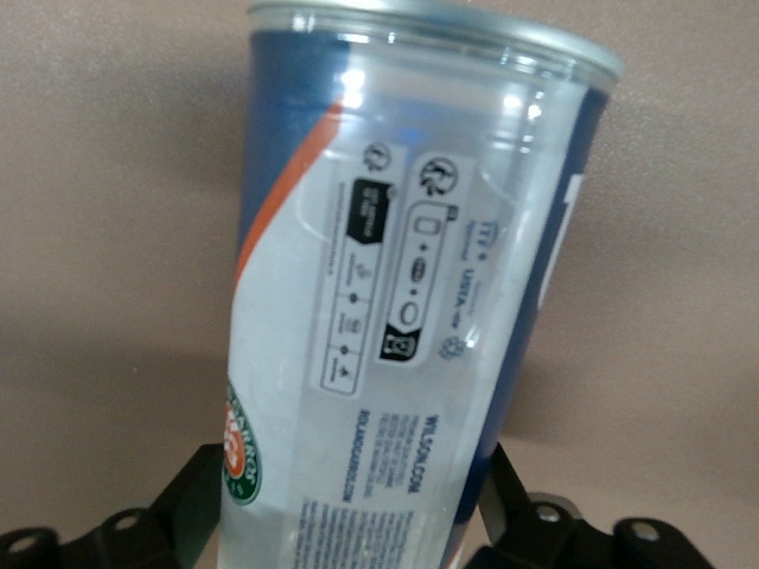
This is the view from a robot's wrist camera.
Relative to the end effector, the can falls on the right.
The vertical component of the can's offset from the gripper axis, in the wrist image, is 0.09 m up.
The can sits 0.07 m from the camera.
